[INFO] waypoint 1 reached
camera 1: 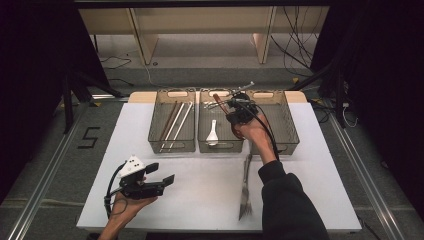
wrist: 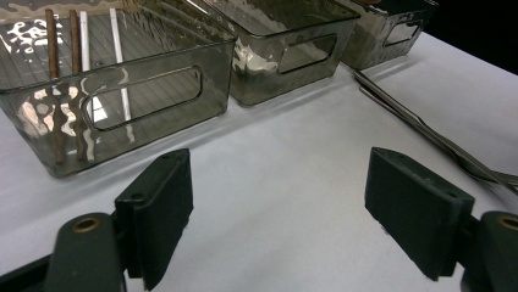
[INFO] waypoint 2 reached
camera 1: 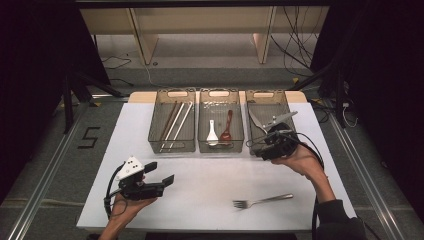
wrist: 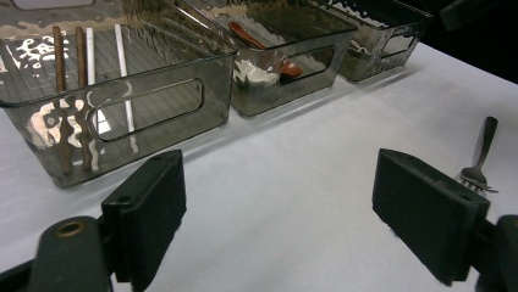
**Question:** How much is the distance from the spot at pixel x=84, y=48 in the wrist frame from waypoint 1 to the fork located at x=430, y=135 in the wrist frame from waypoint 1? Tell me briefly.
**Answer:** Straight line: 38.6 centimetres.

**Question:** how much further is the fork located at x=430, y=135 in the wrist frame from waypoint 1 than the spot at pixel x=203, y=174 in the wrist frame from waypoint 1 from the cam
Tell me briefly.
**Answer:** Close to 7.2 centimetres.

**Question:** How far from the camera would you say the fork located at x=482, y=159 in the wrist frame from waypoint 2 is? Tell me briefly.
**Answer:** About 28.5 centimetres.

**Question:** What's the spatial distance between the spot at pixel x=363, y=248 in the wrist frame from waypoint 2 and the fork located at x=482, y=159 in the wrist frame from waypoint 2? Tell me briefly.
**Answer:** About 19.9 centimetres apart.

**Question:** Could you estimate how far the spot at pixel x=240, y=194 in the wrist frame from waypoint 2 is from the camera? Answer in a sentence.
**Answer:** That's 20.9 centimetres.

